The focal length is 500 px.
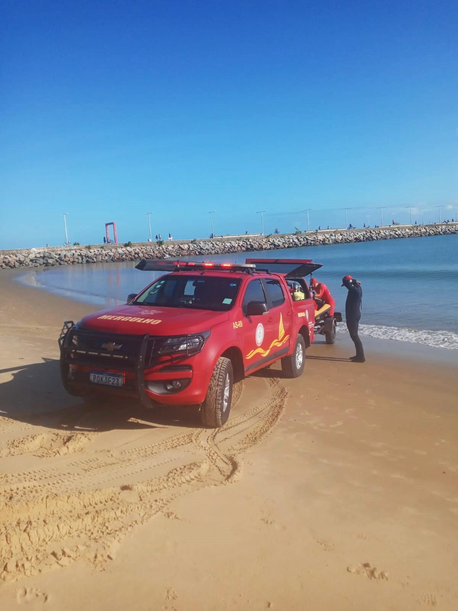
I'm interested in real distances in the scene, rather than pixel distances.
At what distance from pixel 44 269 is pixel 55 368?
44521mm

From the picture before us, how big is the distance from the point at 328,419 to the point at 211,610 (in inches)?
147

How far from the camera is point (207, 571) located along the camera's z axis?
3.18m

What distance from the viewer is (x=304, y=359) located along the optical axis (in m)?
9.01

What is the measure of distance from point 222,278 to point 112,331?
1.89 metres

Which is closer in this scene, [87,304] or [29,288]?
[87,304]

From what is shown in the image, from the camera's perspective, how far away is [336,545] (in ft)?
11.5

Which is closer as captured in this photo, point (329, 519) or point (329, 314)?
point (329, 519)

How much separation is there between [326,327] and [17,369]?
665cm

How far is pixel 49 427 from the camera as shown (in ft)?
18.7

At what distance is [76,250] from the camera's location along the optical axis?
68812 mm

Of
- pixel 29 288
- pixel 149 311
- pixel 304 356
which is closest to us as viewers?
pixel 149 311

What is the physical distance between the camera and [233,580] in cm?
310

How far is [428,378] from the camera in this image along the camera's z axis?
8516 millimetres

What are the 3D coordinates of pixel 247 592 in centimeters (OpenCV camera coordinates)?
(11, 173, 301)

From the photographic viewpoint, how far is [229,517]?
3.84 m

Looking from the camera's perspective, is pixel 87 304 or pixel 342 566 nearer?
pixel 342 566

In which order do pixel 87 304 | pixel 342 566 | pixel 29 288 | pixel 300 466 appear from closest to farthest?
1. pixel 342 566
2. pixel 300 466
3. pixel 87 304
4. pixel 29 288

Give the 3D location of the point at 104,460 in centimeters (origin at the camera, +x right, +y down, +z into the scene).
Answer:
(-119, 148, 479)

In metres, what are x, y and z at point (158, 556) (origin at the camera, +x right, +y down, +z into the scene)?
(-0.47, 1.65, 3.29)

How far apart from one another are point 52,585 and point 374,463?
3.24 m

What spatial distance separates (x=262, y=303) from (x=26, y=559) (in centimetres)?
410

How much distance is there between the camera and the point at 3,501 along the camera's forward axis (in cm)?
380
